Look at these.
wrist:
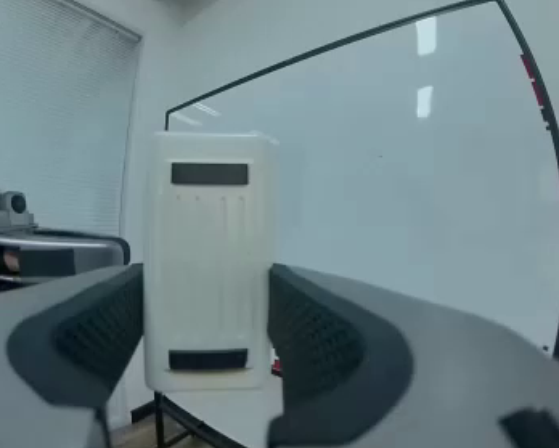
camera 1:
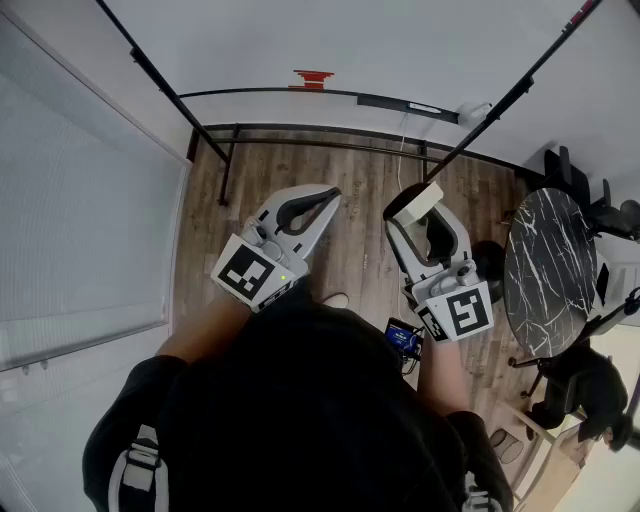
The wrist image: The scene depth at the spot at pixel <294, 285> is 94 millimeters.
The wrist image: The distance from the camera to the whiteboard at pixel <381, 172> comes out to 584 millimeters.
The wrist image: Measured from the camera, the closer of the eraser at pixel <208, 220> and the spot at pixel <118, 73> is the eraser at pixel <208, 220>.
